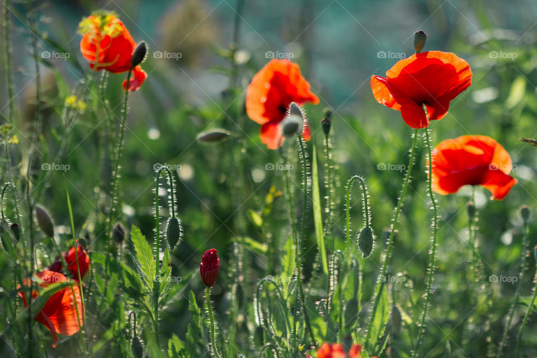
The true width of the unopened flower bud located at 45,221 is 8 mm.
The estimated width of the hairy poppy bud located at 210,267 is 12 mm.
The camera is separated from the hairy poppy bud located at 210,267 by 476 mm.
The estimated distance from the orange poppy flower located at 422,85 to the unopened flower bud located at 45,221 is 266 mm.
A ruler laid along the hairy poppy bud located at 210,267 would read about 23 mm.
